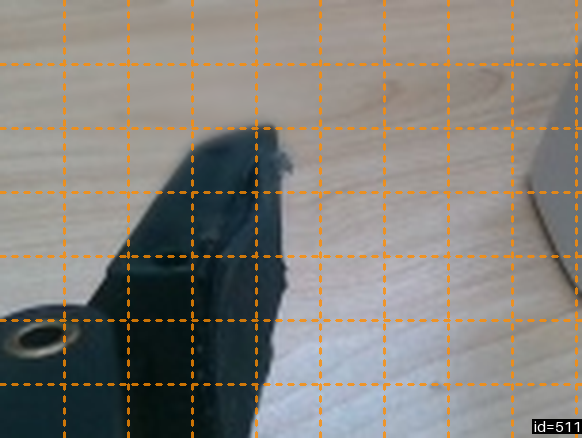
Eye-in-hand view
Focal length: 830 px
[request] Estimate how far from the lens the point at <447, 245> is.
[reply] 25.6 cm.
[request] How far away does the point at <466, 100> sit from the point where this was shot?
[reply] 29.5 cm.
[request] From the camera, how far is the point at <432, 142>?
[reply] 28.2 cm.
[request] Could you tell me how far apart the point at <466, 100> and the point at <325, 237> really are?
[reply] 8.3 cm.
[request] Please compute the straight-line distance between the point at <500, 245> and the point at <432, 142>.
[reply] 4.6 cm.
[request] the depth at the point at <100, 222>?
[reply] 25.1 cm.
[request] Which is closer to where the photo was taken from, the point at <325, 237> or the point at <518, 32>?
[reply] The point at <325, 237>.
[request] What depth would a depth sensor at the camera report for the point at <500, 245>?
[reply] 25.8 cm.
